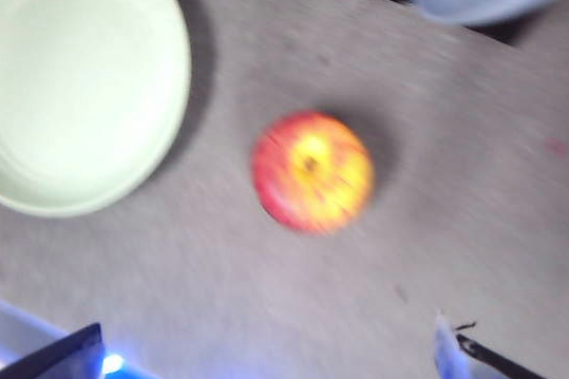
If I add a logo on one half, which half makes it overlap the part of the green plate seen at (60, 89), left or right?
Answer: Left
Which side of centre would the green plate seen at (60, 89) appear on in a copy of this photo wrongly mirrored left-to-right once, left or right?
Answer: Right
